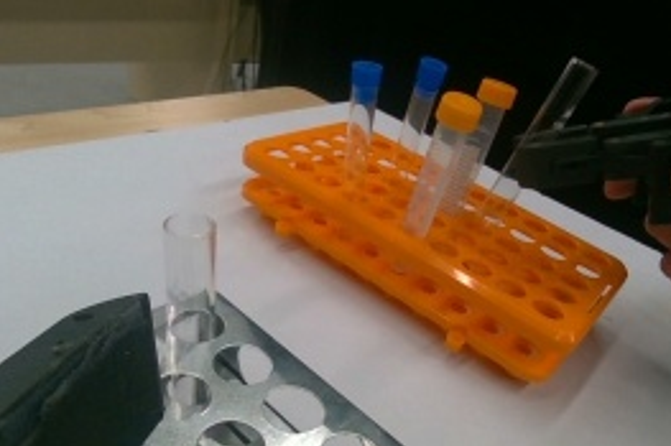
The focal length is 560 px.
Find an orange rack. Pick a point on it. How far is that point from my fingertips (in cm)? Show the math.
Where the fingertips would meet: pixel (421, 313), depth: about 11.2 cm
Orange rack: pixel (508, 284), depth: about 31.2 cm
Ahead = object depth - fingertip depth = 31.2 - 11.2 = 20.0 cm
Right of the fingertips: about 6.7 cm
Down from the fingertips: about -1.3 cm
Straight-line distance = sqrt(ahead^2 + right^2 + down^2) = sqrt(20.0^2 + 6.7^2 + (-1.3)^2) = 21.1 cm
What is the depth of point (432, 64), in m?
0.325
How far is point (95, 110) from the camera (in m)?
0.514
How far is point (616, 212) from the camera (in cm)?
108.3
